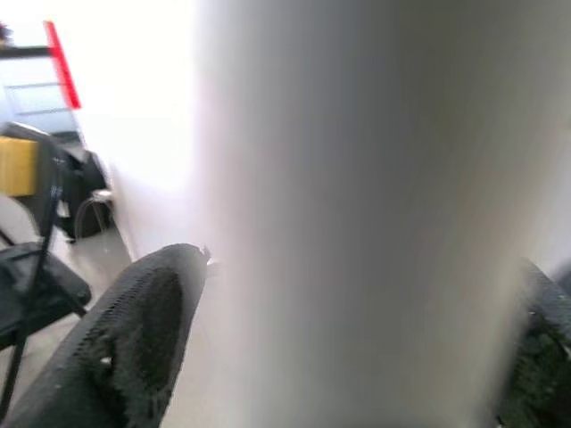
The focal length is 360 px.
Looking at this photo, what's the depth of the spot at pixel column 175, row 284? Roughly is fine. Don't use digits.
Eight centimetres.
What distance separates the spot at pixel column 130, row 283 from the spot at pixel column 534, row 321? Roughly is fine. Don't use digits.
Eight centimetres.
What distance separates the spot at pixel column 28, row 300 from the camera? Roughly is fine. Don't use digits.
Eighty-four centimetres.
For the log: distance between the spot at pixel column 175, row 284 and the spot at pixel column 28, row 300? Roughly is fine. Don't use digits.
Ninety-eight centimetres.
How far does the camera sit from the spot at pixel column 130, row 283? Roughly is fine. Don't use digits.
Seven centimetres.
